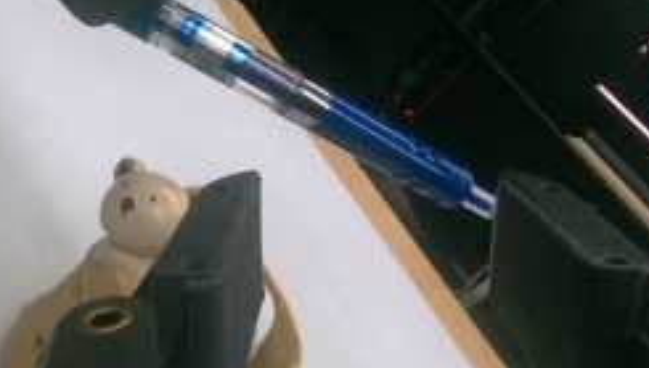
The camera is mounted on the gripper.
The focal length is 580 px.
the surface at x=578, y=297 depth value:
75 mm
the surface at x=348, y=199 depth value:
495 mm
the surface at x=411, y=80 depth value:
2092 mm
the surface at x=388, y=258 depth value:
472 mm
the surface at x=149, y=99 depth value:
393 mm
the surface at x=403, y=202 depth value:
2138 mm
